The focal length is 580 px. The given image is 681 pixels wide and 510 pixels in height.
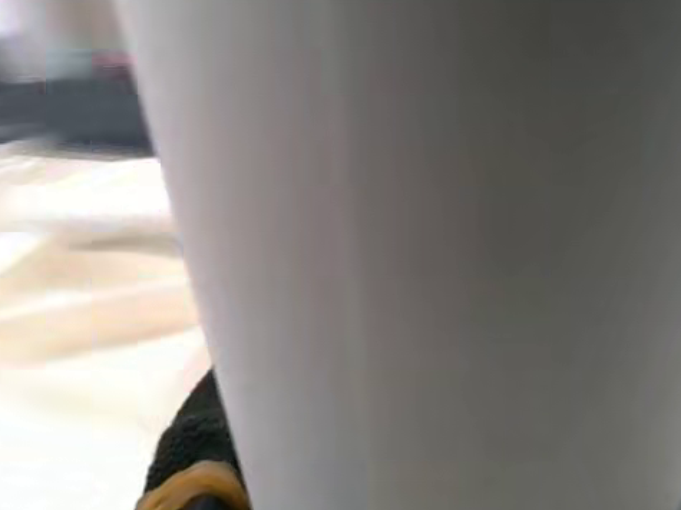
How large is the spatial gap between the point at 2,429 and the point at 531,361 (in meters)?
0.249

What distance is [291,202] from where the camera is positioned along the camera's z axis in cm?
4.7

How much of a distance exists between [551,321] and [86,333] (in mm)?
284

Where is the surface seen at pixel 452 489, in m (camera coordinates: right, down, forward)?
(0.011, 0.024, 0.057)

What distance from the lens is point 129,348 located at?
27.7cm

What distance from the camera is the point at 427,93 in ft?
0.133

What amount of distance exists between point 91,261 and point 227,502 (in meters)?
0.307

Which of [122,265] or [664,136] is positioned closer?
[664,136]

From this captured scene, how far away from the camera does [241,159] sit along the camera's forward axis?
0.155ft

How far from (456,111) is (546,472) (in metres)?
0.037

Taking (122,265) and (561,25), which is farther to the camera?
(122,265)

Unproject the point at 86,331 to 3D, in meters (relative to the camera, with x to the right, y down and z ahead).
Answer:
(-0.126, 0.038, 0.292)

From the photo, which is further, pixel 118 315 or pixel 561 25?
pixel 118 315

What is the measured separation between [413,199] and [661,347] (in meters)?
0.028

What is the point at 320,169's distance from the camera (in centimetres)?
4.4

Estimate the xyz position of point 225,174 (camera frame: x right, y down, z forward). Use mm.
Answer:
(-10, -7, 49)

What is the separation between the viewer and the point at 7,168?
0.441 meters

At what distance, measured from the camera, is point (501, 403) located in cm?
5.1

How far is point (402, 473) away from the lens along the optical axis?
2.25 inches

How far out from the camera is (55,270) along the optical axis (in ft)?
1.124
